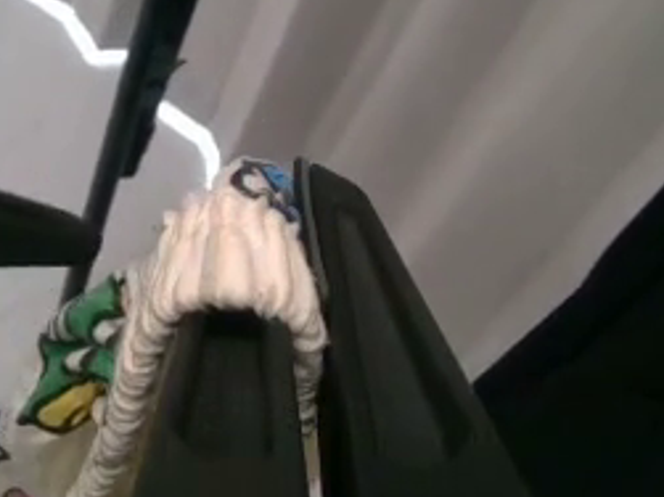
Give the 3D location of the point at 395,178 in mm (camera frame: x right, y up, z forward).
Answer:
(84, 98, 1217)

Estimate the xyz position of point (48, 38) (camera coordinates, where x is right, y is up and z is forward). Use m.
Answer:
(-0.504, 0.375, 1.468)

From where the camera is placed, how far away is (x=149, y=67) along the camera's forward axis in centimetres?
68.9

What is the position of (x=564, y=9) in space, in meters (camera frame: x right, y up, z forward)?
(0.251, 0.263, 0.971)

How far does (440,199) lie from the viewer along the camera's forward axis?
1.175 meters

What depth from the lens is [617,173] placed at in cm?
100.4

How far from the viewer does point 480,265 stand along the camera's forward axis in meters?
1.168

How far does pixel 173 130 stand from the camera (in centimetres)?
144.2

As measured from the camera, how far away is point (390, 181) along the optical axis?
122.6 cm

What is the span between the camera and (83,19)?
1493 millimetres

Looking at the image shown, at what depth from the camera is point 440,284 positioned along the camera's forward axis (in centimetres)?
121.8

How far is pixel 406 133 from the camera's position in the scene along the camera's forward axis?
117.8 cm
